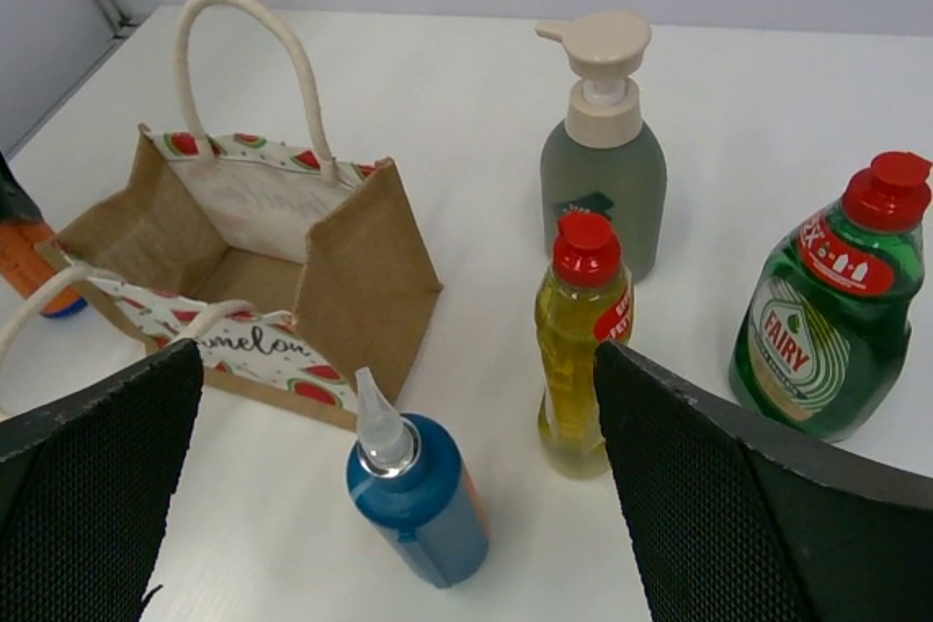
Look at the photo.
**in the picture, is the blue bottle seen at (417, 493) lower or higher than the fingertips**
lower

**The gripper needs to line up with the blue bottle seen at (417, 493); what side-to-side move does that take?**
0.7 centimetres right

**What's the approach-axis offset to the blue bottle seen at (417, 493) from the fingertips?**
2.4 centimetres

